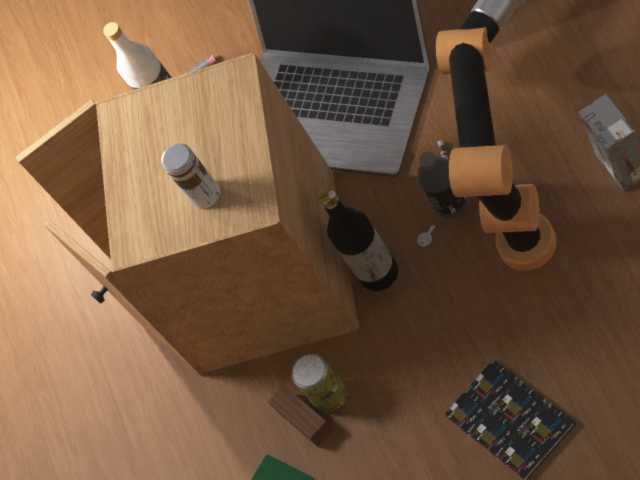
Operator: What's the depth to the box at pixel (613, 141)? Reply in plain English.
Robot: About 3.26 metres from the camera.
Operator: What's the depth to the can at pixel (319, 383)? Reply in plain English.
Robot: About 3.28 metres from the camera.
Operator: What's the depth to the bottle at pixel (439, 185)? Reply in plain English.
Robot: About 3.38 metres from the camera.
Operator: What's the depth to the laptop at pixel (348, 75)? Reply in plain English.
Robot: About 3.68 metres from the camera.
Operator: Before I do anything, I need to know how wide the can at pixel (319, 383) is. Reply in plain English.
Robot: Looks like 0.06 metres.
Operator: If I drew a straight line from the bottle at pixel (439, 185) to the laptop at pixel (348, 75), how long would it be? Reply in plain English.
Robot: roughly 0.41 metres
